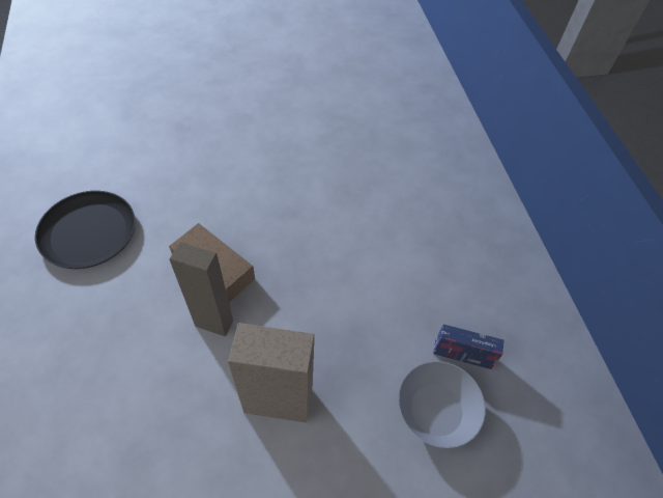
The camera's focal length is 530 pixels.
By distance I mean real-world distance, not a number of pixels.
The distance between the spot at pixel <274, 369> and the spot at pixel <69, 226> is 19 inches.
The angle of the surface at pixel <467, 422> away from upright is 39 degrees.
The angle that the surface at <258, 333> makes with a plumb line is 90 degrees.
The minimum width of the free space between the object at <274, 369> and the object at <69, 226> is 11 inches.
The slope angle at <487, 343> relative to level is 1 degree.
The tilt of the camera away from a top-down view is 34 degrees.
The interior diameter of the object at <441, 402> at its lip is 4 inches.
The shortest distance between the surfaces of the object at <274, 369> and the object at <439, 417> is 4 inches.
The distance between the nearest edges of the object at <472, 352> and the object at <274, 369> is 7 inches.
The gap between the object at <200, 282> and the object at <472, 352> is 11 inches.
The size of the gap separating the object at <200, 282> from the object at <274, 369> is 3 inches.
